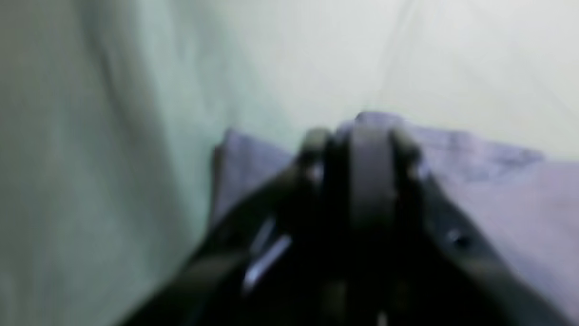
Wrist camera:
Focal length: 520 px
**Question:** Estimate the camera's range to pixel (39,297).
**Answer:** It's about 8.5 inches away.

**Question:** Estimate the camera's range to pixel (168,223).
**Answer:** It's about 9.8 inches away.

**Question:** Estimate the camera's range to pixel (158,115).
**Answer:** It's about 10.8 inches away.

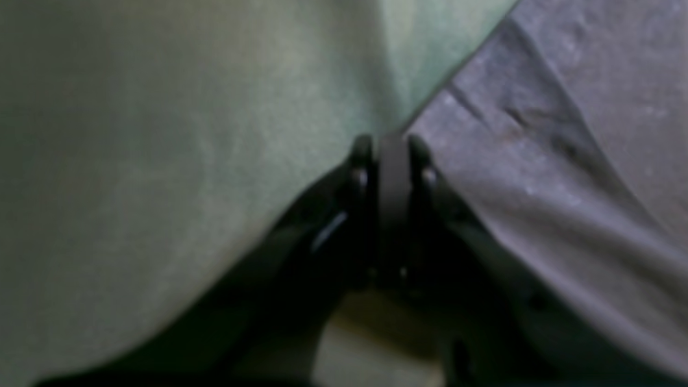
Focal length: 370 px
**Question:** Estimate the camera's range to pixel (104,35).
**Answer:** It's about 5.5 inches away.

**Question:** Estimate the camera's range to pixel (301,31).
**Answer:** It's about 6.1 inches away.

**Question:** Estimate the camera's range to pixel (160,281).
**Answer:** It's about 5.4 inches away.

